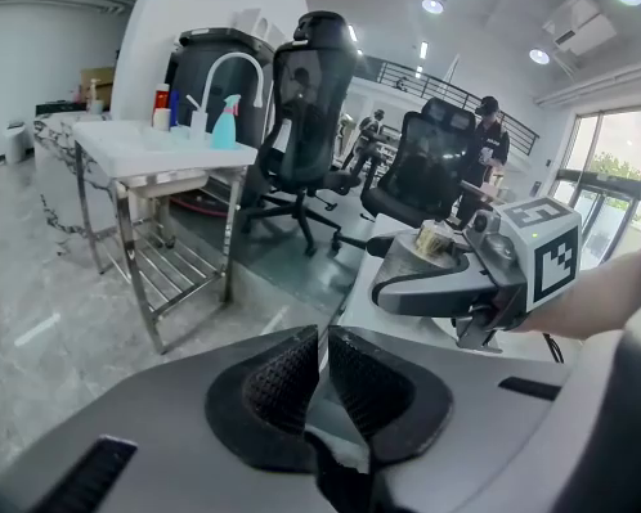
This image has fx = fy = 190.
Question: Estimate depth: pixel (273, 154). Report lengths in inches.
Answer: roughly 34 inches

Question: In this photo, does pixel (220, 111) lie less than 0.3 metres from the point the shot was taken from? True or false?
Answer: false

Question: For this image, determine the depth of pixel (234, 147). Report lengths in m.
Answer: roughly 0.58 metres

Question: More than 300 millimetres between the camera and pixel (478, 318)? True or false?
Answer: false

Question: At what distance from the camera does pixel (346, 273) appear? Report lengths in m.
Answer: roughly 1.11 metres

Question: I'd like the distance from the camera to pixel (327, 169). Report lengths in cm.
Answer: roughly 85 centimetres

